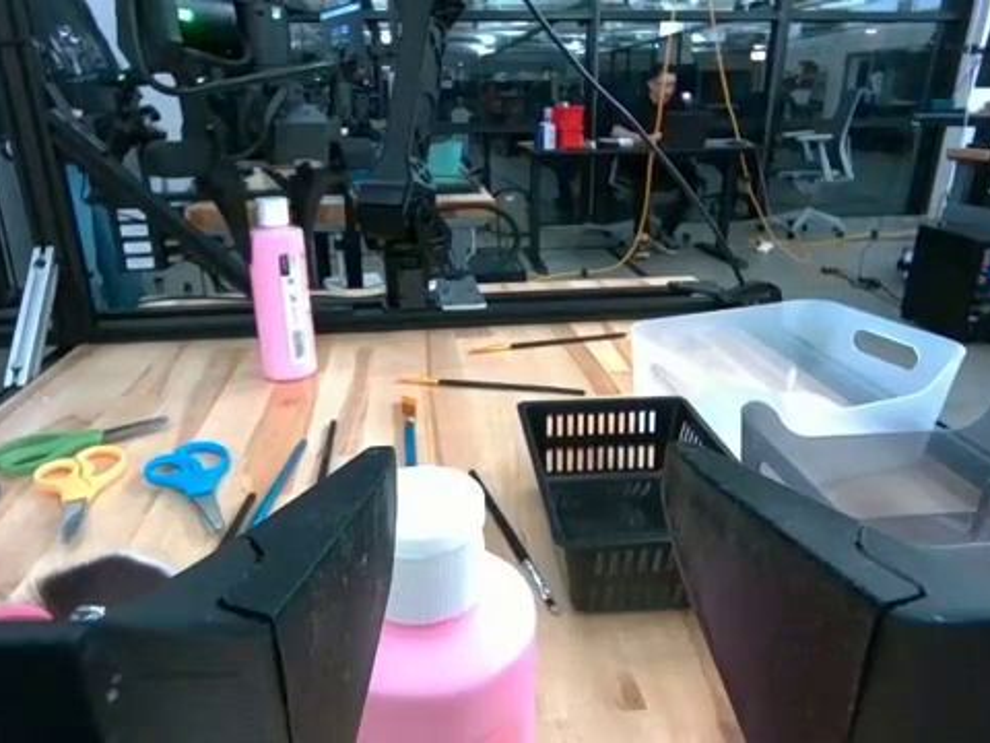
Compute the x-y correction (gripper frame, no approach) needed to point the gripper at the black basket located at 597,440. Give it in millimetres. Go 65 millimetres right and 143 millimetres down.
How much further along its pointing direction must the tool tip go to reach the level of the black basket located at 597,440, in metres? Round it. Still 0.31 metres.
